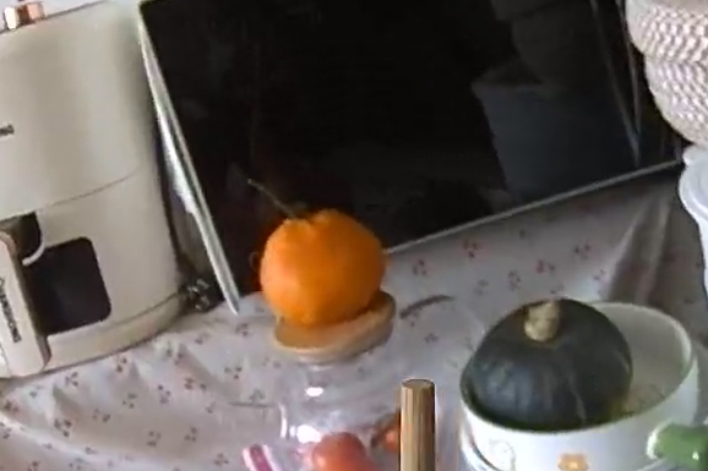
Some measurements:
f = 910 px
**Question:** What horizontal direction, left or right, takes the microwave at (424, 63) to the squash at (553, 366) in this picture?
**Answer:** Right.

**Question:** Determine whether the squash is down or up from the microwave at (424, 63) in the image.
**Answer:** Down.

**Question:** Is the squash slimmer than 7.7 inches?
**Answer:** Yes.

